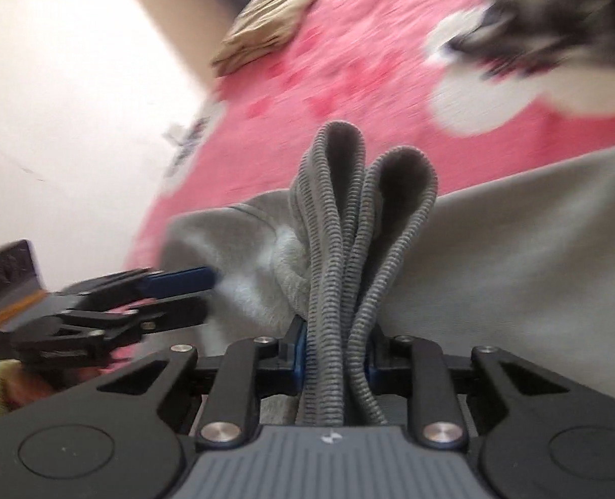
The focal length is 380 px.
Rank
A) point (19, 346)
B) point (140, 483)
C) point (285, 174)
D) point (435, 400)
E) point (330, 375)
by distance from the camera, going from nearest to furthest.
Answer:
point (140, 483)
point (435, 400)
point (330, 375)
point (19, 346)
point (285, 174)

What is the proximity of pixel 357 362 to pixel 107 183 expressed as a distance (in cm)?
126.5

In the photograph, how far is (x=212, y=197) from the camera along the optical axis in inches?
18.21

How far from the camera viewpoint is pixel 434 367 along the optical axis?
0.083 m

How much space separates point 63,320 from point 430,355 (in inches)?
8.30

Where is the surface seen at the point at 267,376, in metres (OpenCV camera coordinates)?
(-0.011, 0.033, 0.093)

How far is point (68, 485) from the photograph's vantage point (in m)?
0.041

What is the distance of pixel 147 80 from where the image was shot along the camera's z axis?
1.183 meters

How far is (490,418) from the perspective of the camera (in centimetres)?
6.8

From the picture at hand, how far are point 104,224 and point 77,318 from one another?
1.099 metres

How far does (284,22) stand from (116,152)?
834 mm

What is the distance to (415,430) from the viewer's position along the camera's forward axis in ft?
0.196

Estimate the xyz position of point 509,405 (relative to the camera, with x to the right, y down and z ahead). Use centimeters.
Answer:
(3.8, 3.0, 6.0)

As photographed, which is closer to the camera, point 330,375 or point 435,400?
point 435,400

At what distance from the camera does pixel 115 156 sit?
3.746 feet

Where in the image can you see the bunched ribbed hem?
[355, 207]

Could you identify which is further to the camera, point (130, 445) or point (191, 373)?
point (191, 373)

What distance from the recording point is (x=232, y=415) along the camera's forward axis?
0.214ft
